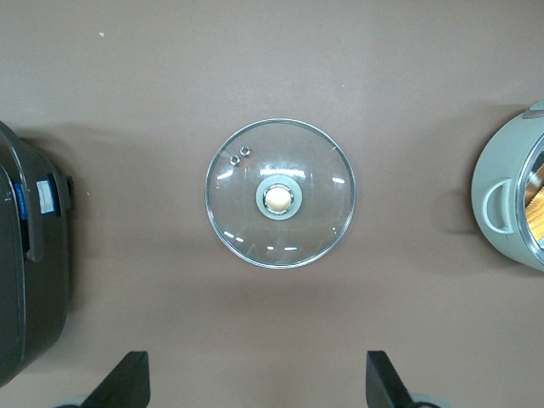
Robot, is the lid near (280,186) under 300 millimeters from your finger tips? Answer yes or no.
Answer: no
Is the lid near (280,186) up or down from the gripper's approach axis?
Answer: up
